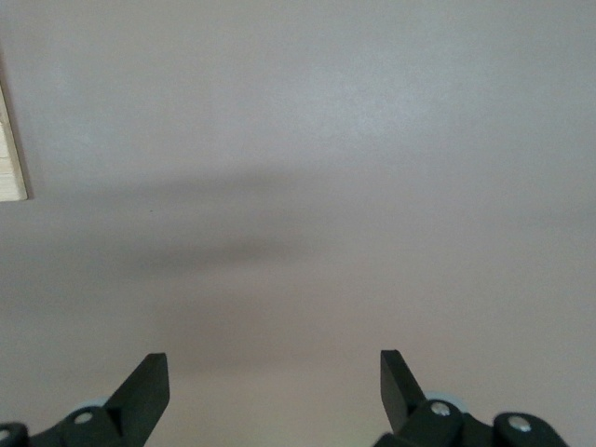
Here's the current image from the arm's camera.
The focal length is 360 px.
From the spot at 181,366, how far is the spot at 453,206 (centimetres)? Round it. Estimated: 51 cm.
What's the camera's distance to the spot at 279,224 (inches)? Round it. That's 22 in.
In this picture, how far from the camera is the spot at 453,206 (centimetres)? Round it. Approximately 54 cm.
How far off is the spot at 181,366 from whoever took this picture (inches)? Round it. It's 24 in away.
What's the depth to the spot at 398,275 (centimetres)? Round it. Depth: 56 cm.
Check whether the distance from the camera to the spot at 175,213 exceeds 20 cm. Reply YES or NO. YES
